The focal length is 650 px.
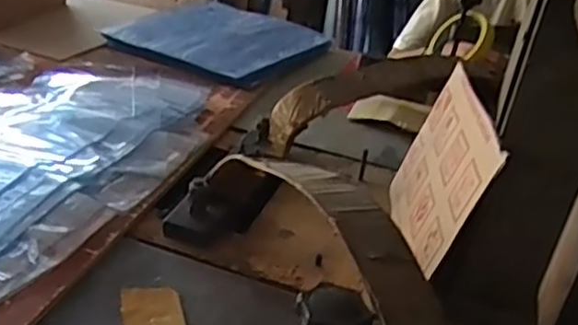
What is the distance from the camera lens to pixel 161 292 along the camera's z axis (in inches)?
21.75

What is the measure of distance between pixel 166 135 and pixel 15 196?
0.219 m

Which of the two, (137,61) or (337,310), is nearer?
(337,310)

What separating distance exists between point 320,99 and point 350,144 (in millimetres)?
159

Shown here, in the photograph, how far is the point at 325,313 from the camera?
0.305 metres

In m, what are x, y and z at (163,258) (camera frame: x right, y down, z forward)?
(-0.118, 0.090, 0.595)

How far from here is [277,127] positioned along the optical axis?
752mm

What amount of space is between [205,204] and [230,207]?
2.8 cm

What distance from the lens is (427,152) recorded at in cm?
68.0

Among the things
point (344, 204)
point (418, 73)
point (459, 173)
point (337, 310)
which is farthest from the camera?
point (418, 73)

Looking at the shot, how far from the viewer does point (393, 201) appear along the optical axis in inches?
28.86

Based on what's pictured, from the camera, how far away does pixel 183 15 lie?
119.9cm

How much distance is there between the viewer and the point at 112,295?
0.536 m

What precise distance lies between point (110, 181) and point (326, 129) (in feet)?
1.120

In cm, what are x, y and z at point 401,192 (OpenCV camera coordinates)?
(12.3, 3.4, 72.0)

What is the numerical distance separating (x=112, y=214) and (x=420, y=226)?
0.969 feet

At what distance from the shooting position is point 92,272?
0.556 m

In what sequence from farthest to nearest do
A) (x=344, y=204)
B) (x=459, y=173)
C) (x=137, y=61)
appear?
(x=137, y=61), (x=459, y=173), (x=344, y=204)

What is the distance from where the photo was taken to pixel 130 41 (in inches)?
42.21

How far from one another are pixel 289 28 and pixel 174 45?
0.238m

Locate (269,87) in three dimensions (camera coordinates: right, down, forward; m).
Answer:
(-0.031, -0.115, 1.003)

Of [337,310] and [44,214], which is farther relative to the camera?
[44,214]
